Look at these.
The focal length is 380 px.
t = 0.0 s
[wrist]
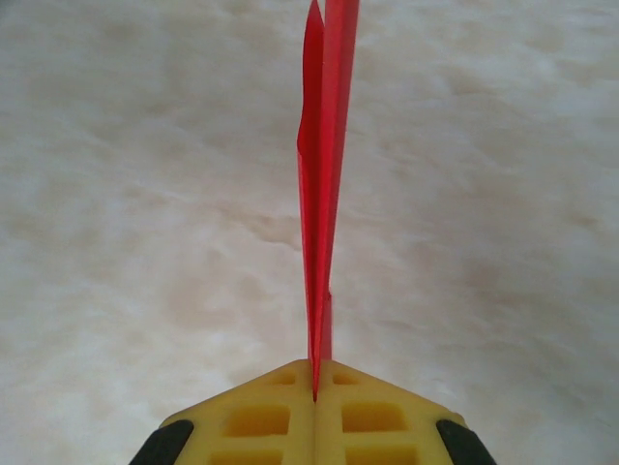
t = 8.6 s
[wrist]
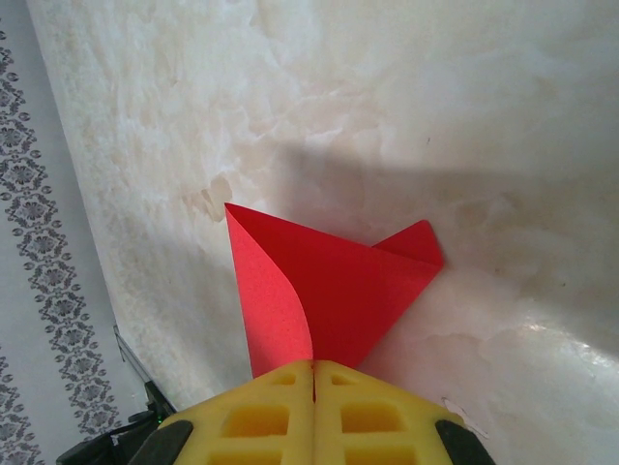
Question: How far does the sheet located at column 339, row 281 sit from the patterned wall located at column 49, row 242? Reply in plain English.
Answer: As the crow flies, the patterned wall located at column 49, row 242 to the sheet located at column 339, row 281 is 70.0 cm.

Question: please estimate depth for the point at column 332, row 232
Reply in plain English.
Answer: From the lens, the point at column 332, row 232 is about 14.9 cm away.

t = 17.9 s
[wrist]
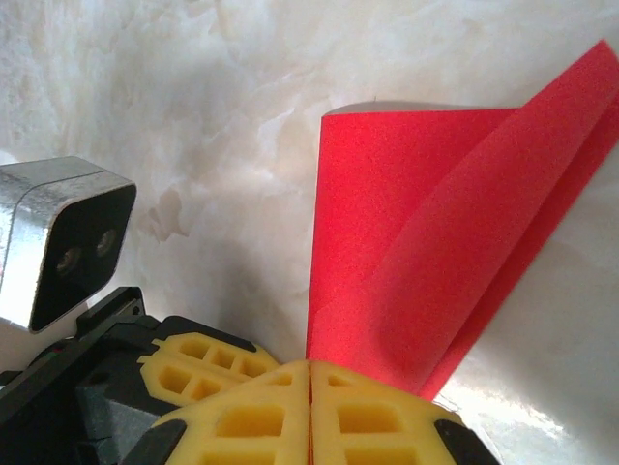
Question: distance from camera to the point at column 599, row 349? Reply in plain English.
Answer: The picture puts the point at column 599, row 349 at a depth of 8.1 cm.

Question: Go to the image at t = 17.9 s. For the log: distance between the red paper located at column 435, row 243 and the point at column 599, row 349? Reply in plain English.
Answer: Straight-line distance, the red paper located at column 435, row 243 to the point at column 599, row 349: 4.2 cm.

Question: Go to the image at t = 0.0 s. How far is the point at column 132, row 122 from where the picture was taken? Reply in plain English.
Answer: In camera coordinates, the point at column 132, row 122 has a depth of 38.1 cm.

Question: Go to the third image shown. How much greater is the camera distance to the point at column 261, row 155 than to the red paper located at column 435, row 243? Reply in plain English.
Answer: The additional distance from the camera to the point at column 261, row 155, beyond the red paper located at column 435, row 243, is 5.0 cm.

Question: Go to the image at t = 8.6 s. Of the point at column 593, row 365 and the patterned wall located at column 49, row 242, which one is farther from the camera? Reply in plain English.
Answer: Out of the patterned wall located at column 49, row 242 and the point at column 593, row 365, the one further from the camera is the patterned wall located at column 49, row 242.

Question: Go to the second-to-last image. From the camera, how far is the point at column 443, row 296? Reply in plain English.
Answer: The point at column 443, row 296 has a depth from the camera of 11.6 cm.

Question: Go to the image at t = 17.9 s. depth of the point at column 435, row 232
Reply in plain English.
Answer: The camera is separated from the point at column 435, row 232 by 10.1 cm.

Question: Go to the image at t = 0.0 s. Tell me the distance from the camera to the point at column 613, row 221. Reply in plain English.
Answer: The distance between the lens and the point at column 613, row 221 is 25.8 cm.

